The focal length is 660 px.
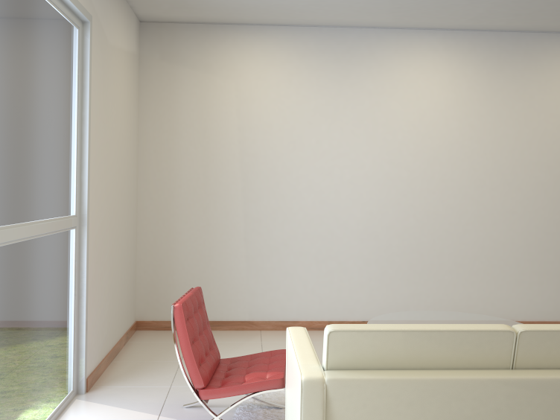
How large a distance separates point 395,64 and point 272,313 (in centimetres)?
291

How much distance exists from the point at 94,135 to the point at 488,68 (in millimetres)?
4251

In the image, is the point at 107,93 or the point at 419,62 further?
the point at 419,62

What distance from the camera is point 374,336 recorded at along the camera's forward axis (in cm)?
268

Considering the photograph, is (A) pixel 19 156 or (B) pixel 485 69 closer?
(A) pixel 19 156

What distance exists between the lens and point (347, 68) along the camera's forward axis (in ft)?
22.6

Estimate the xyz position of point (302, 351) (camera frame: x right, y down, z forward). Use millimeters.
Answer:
(103, 636, 3008)

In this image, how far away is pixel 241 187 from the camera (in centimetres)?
687

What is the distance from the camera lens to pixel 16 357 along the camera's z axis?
3527 millimetres

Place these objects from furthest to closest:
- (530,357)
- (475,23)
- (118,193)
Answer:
1. (475,23)
2. (118,193)
3. (530,357)

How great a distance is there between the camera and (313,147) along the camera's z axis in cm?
689

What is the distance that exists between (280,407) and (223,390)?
2.60ft

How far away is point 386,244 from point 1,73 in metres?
4.62

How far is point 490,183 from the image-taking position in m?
6.99

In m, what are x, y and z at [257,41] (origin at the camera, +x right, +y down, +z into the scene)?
(-0.24, -1.76, 6.82)

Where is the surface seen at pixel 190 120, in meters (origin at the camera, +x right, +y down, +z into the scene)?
(-0.93, -0.93, 6.82)

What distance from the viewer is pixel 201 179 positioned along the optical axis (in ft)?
22.4

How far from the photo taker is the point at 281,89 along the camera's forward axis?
22.5ft

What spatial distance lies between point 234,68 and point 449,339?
4730 mm

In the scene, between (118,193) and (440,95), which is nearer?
(118,193)

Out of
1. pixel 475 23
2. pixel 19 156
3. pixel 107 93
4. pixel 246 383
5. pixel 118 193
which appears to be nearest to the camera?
pixel 19 156

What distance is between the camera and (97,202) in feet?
16.4

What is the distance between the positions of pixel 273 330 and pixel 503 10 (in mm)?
3903
